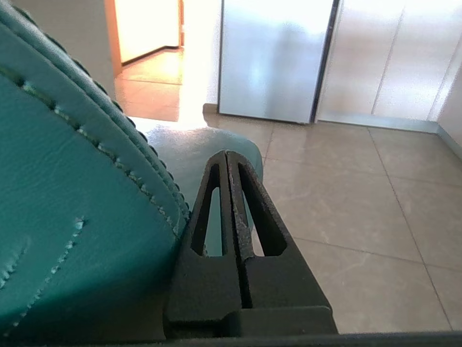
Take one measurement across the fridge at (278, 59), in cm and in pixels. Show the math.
Real span ≈ 65.1 cm
Edge pixels: (220, 57), (325, 61)
Span in pixels = √((325 − 220)² + (61 − 57)²) = 105 px
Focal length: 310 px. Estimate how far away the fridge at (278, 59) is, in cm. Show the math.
Depth = focal length × real span ÷ span in pixels = 310 × 65.1 ÷ 105 = 192.2 cm
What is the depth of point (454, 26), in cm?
164.9
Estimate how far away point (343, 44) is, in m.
1.833
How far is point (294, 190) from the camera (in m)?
1.440
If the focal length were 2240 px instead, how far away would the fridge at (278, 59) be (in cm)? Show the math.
Depth = focal length × real span ÷ span in pixels = 2240 × 65.1 ÷ 105 = 1388.8 cm
